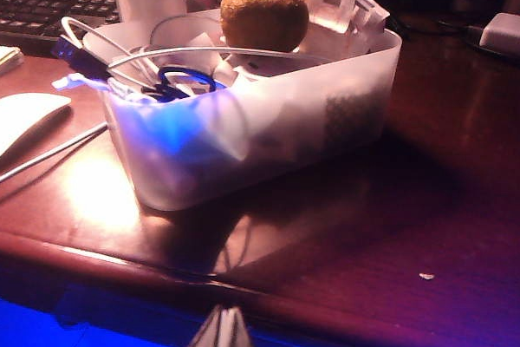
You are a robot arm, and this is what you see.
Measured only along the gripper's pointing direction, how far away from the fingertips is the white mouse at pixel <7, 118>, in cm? 24.8
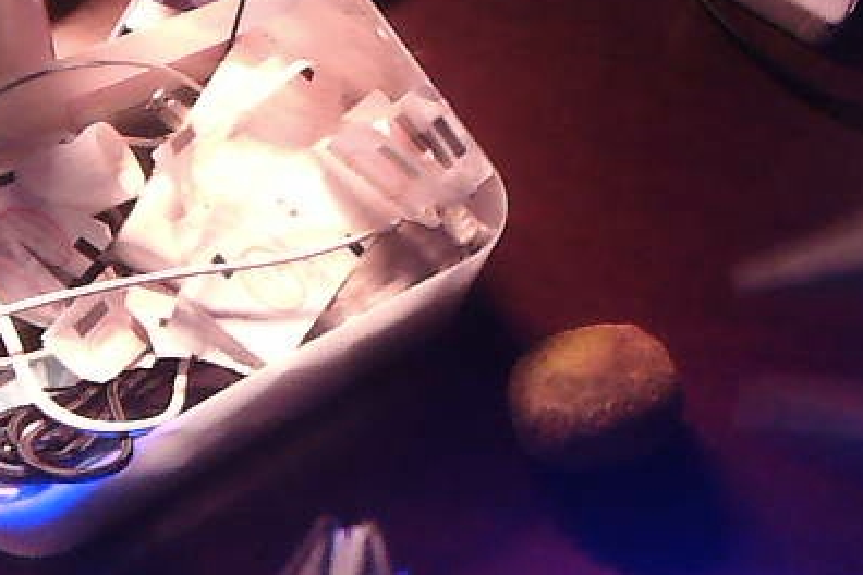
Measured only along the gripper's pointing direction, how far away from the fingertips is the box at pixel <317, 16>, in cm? 32.0
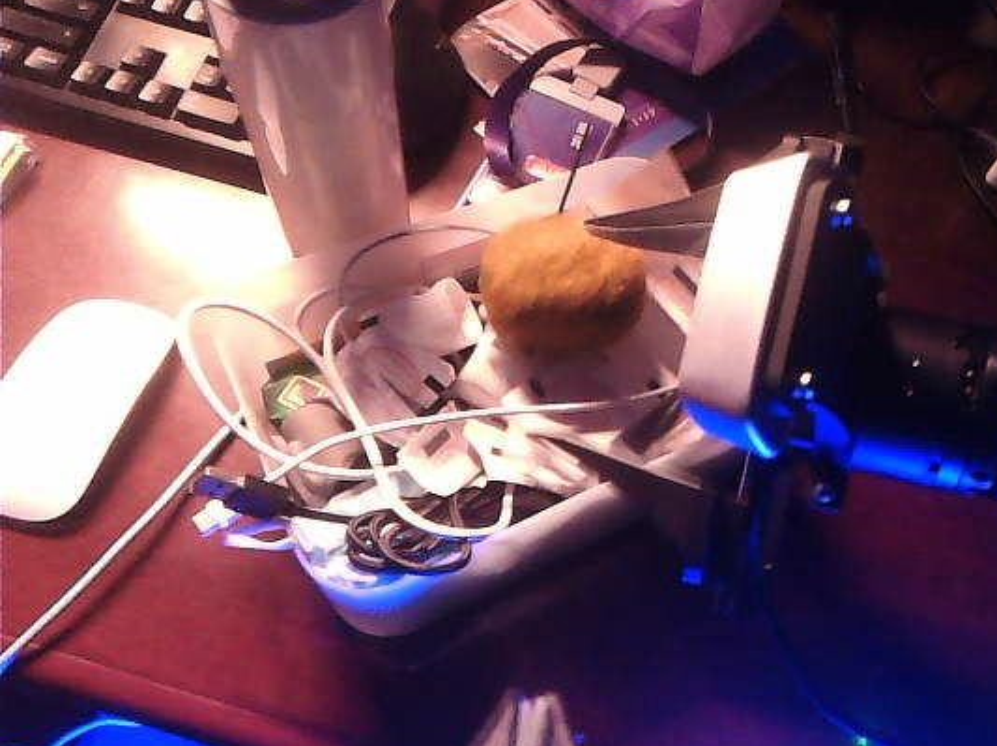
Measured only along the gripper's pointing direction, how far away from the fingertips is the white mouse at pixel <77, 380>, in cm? 27.9
